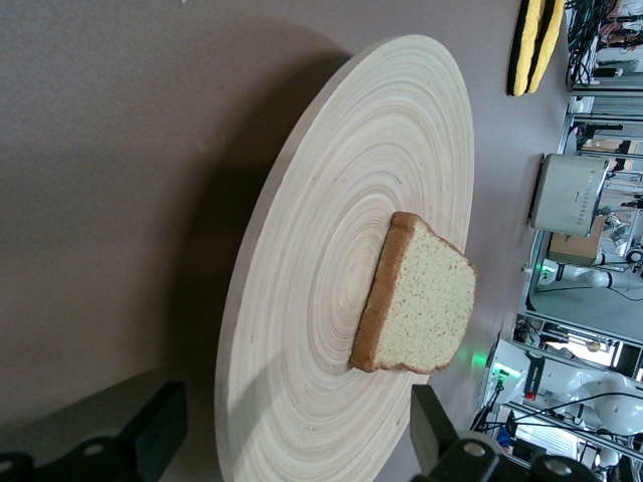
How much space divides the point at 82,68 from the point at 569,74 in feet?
5.573

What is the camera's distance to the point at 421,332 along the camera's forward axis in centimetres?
31.0

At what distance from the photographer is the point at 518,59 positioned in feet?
1.825

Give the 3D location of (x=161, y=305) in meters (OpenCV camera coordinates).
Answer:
(-0.064, 0.023, 0.151)

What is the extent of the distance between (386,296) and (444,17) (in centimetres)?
24.6

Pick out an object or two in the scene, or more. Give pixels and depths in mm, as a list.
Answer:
- bread [422,301]: 303 mm
- plate [323,200]: 193 mm

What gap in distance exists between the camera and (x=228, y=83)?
0.156m

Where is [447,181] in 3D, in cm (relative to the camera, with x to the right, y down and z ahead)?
(10.2, -5.4, 32.3)

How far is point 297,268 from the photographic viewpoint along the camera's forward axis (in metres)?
0.191

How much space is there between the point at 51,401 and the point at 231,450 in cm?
6.2

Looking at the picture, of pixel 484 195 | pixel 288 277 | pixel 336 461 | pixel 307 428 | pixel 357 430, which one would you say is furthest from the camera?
pixel 484 195

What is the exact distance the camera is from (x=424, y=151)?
281 mm

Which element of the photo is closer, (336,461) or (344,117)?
(344,117)

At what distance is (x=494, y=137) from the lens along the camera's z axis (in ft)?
1.934

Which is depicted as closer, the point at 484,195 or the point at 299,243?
the point at 299,243

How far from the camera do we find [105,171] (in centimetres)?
12.3

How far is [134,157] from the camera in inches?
5.11

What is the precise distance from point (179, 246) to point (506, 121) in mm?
646
